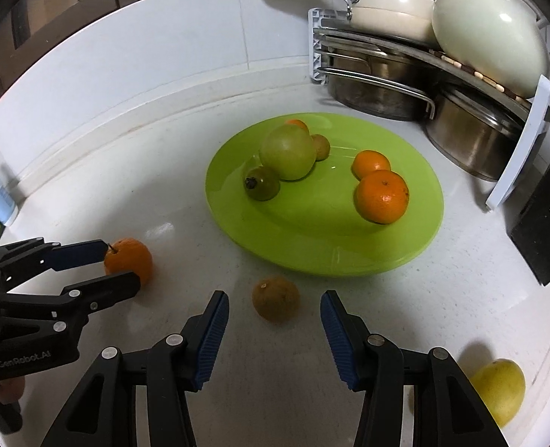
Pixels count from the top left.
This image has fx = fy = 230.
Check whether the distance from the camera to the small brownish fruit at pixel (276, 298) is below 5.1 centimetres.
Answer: nope
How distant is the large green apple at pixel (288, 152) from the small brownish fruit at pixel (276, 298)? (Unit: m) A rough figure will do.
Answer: 0.11 metres
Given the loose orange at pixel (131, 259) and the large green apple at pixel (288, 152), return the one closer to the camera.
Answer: the loose orange
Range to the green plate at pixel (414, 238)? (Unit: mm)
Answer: 145 millimetres
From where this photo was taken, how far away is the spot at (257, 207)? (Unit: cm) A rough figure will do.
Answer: 18 centimetres
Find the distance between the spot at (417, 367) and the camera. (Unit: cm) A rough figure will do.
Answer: 6 centimetres
